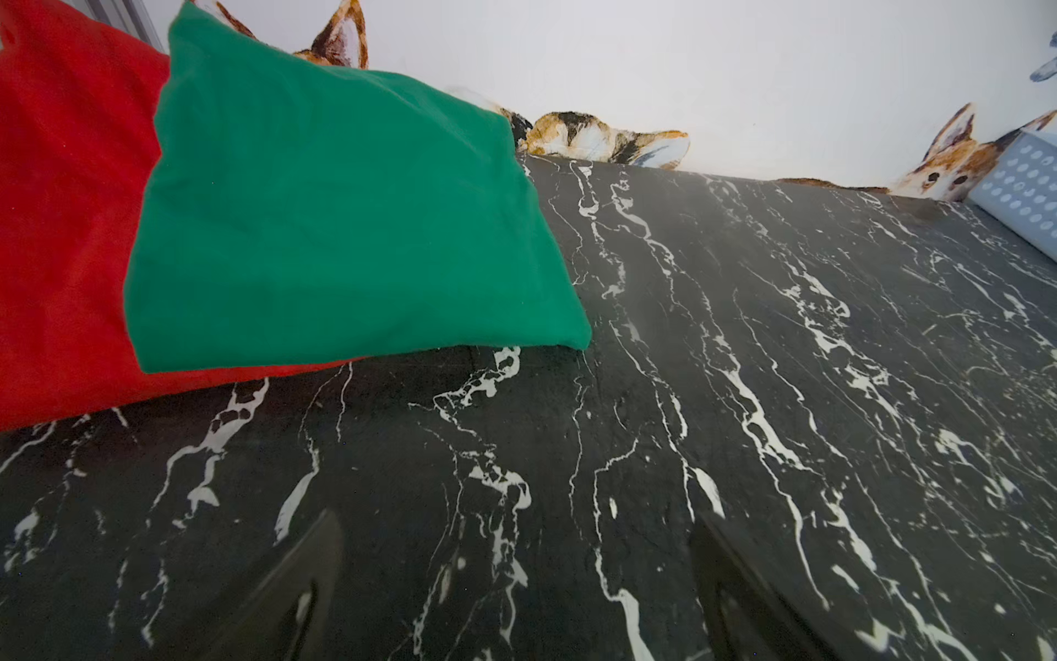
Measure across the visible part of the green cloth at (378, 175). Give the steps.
Actual size ≈ 21.2 cm
Opposite edges: (146, 189), (522, 168)
Size in the image = sqrt((522 - 146)^2 + (189 - 168)^2) = 377 px
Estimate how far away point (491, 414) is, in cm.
19.4
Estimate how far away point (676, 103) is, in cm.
40.0
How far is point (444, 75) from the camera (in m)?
0.364
